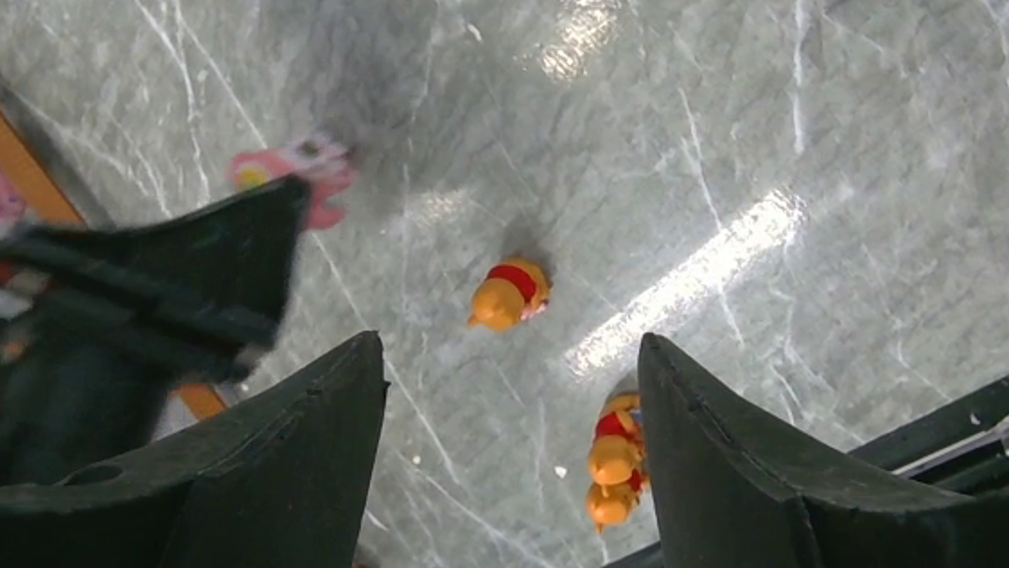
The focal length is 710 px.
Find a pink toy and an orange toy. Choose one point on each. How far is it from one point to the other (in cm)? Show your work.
Pink toy: at (315, 159), depth ≈ 34.2 cm
Orange toy: at (510, 295), depth ≈ 34.8 cm
Gap across the image ≈ 11.6 cm
Depth gap = 34.8 − 34.2 = 0.6 cm
Total distance = √(gap across the image² + depth gap²) = √(11.6² + 0.6²) = 11.6 cm
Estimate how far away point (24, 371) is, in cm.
24.3
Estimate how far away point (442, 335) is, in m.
0.423
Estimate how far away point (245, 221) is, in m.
0.296
